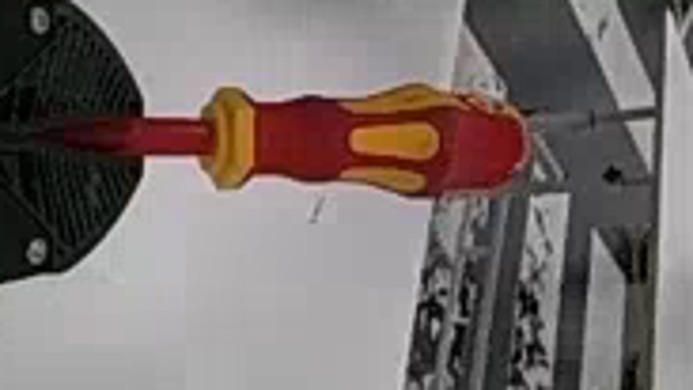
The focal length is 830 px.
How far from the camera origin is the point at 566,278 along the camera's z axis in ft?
10.47

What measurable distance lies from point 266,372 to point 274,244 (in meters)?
0.07

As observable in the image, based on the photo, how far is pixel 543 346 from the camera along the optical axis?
292.9 centimetres

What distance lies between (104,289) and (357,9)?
281mm

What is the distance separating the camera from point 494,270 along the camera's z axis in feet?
8.09

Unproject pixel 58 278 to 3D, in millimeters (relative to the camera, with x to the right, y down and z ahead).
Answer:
(-119, 34, 353)

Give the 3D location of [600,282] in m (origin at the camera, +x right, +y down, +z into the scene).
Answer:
(1.116, 0.378, 3.582)

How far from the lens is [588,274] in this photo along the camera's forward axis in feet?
11.32

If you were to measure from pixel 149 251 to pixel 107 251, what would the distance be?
2.4cm

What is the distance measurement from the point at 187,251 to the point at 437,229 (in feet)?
6.26

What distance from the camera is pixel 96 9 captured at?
37.4 centimetres

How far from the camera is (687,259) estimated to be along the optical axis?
1.50 m

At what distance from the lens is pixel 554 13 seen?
3.38 metres

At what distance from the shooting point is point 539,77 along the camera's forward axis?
3.16 m

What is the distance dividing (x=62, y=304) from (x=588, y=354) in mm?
3270

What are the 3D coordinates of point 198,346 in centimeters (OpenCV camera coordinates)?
(-7.2, 7.4, 42.0)

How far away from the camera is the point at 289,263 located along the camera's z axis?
0.48 meters
